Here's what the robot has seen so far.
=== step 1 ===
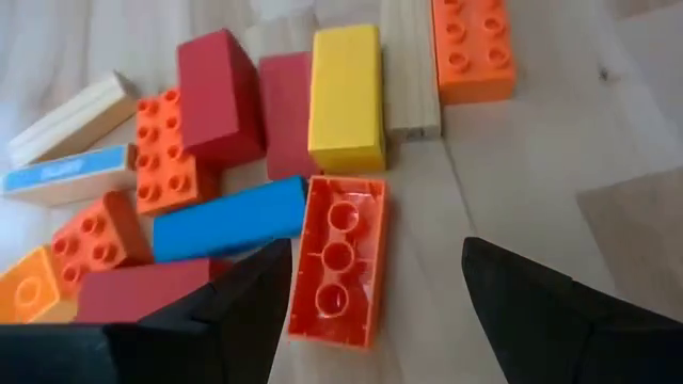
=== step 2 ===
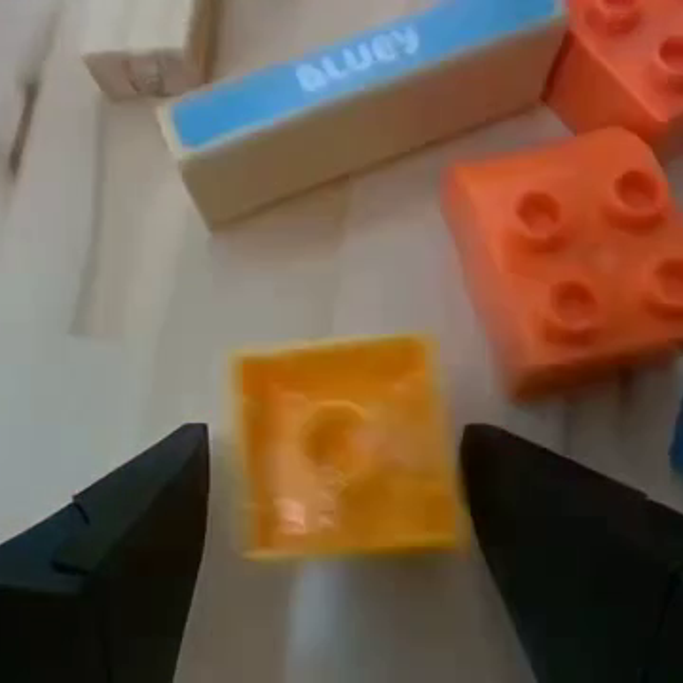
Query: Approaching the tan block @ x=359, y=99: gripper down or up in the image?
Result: Up.
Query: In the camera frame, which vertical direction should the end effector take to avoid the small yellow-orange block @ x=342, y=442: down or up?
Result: Down.
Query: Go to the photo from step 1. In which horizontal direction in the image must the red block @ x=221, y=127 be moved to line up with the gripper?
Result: Right.
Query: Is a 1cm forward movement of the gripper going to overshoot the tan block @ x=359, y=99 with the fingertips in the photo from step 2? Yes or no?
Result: No.
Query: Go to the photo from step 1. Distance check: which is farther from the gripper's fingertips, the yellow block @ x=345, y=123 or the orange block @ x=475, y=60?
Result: The orange block.
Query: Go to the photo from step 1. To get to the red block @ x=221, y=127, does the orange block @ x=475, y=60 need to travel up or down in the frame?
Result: Down.
